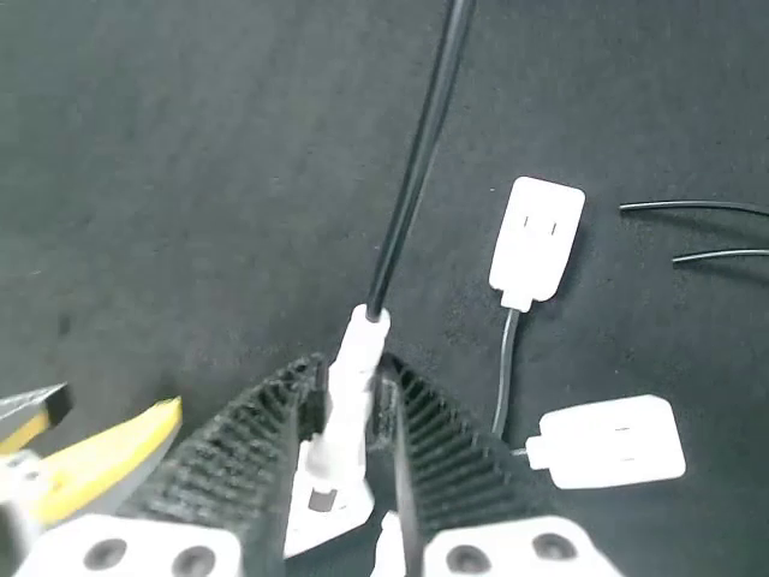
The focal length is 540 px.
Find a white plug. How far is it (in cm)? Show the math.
Position in the image: (543, 213)
Edge pixels: (516, 309), (551, 182)
Span in pixels = √((551 − 516)² + (309 − 182)²) = 132 px
Actual span ≈ 5.5 cm
Distance = focal length × actual span / span in pixels = 540 × 5.5 / 132 = 22.5 cm
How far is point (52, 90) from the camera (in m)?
0.300
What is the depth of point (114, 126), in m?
0.290
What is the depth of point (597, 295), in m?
0.236
